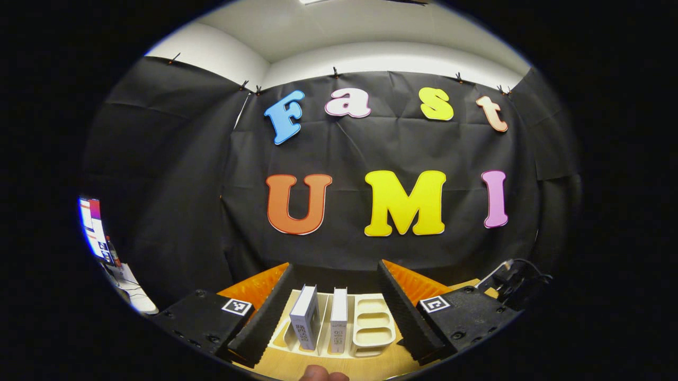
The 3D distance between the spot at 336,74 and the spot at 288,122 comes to 43.2 cm.
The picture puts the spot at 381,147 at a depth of 63.9 cm.
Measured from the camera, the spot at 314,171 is 67.1 cm away.
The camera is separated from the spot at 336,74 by 71.3 cm.
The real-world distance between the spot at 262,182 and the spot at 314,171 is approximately 24.2 cm.
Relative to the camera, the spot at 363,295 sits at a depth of 39.7 cm.
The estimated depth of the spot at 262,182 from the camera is 69.1 cm.
